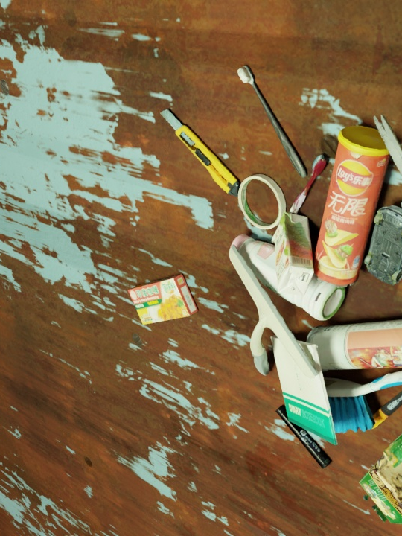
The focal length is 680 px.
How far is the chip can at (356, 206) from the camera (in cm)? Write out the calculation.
Edges: (367, 126), (336, 285)
Physical span across the line of sight: about 21.6 cm
Span in pixels = sqrt((367 - 336)^2 + (285 - 126)^2) = 162 px
Distance from the camera = focal length * physical span / span in pixels = 680 * 21.6 / 162 = 90.7 cm
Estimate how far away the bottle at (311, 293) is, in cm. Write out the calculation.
Edges: (232, 244), (338, 309)
Physical span across the line of sight: about 19.1 cm
Span in pixels = sqrt((338 - 232)^2 + (309 - 244)^2) = 124 px
Distance from the camera = focal length * physical span / span in pixels = 680 * 19.1 / 124 = 104.7 cm
